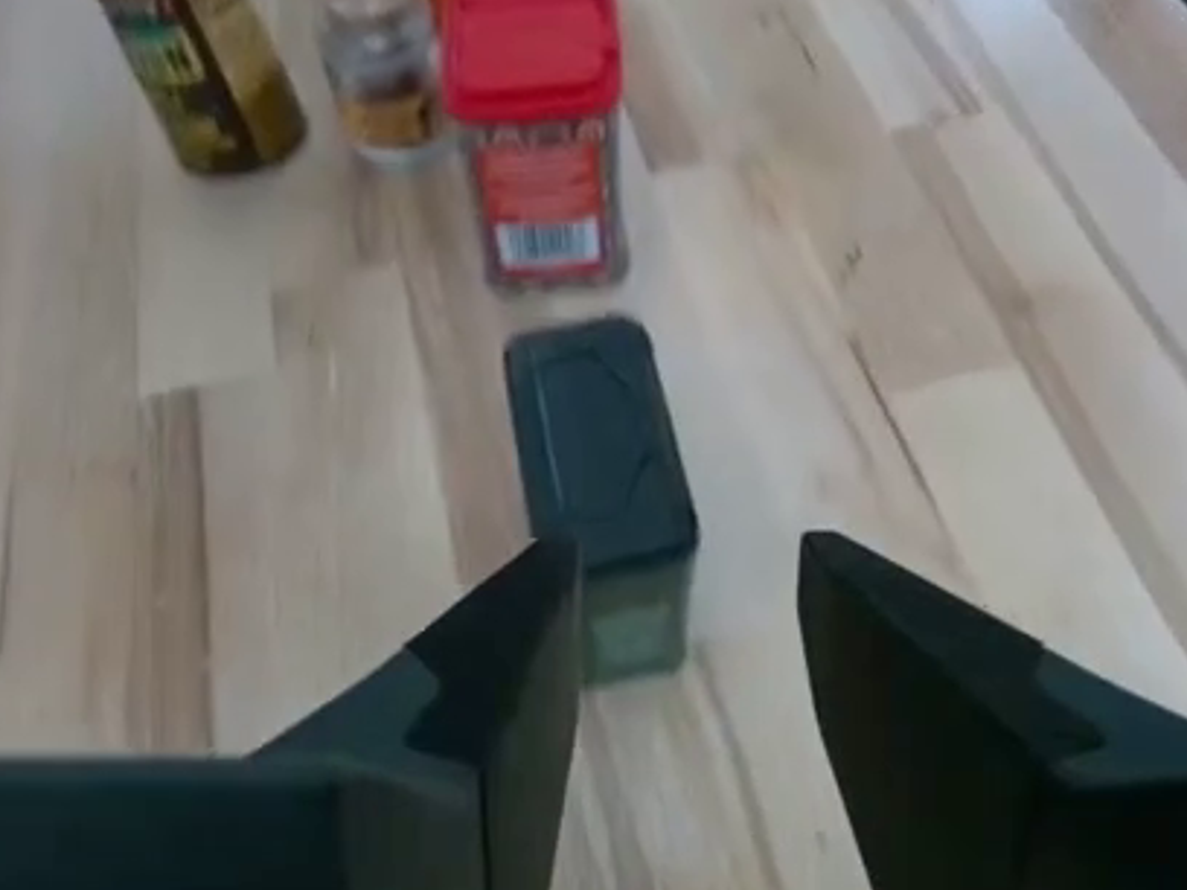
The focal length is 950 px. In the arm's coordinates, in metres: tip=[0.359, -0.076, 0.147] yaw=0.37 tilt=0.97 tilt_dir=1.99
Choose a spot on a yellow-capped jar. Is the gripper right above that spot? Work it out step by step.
Yellow-capped jar: pixel (199, 30)
Spot straight below the gripper: (707, 838)
Gap right in the image ≈ -0.144 m
Gap up in the image ≈ 0.216 m
Image right, in the arm's axes = (cos(yaw), sin(yaw)) = (cos(0.37), sin(0.37)) = (0.932, 0.362)
Image up, in the arm's axes = (-sin(yaw), cos(yaw)) = (-0.362, 0.932)
Move = gap right × image right + gap up × image up = -0.144 × (0.932, 0.362) + 0.216 × (-0.362, 0.932) = (-0.212, 0.149) m
New position = tip + move = (0.359, -0.076) + (-0.212, 0.149) = (0.147, 0.073) m
Distance to move = √((-0.212)² + 0.149²) = 0.259 m
Lined up (within 0.02 m)? 0.259 ≥ 0.02, so no
